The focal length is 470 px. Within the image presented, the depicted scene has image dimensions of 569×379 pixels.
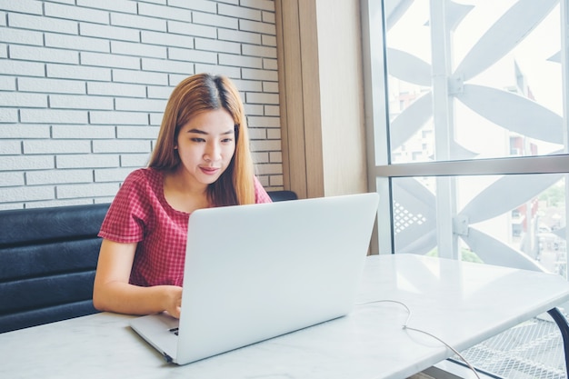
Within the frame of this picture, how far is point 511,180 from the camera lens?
2078mm

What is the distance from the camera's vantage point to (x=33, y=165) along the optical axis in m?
2.08

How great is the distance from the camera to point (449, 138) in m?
2.38

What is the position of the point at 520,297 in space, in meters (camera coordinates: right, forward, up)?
(0.55, 1.09, -0.25)

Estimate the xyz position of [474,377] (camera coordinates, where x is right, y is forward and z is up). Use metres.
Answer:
(0.76, 1.89, -0.76)

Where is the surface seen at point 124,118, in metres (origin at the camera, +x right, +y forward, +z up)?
(-0.79, 2.32, 0.35)

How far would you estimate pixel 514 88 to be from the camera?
2.06 metres

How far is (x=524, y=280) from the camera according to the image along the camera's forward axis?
125cm

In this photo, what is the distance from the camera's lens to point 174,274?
142 cm

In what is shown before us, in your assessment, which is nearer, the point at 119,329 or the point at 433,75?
the point at 119,329

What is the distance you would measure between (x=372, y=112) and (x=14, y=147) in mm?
1819

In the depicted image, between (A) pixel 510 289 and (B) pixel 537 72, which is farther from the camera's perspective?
(B) pixel 537 72

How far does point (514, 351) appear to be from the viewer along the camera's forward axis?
6.48 feet

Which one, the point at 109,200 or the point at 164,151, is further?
the point at 109,200

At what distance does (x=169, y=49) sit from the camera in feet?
8.07

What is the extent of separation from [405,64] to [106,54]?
1.57 meters

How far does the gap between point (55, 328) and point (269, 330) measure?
498mm

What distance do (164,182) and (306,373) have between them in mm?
924

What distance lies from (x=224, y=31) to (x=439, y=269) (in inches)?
73.3

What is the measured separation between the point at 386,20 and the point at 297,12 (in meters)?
0.52

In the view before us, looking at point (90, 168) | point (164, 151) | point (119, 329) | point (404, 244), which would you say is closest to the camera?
point (119, 329)

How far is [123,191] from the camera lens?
140 cm

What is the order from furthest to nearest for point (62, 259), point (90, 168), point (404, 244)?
1. point (404, 244)
2. point (90, 168)
3. point (62, 259)
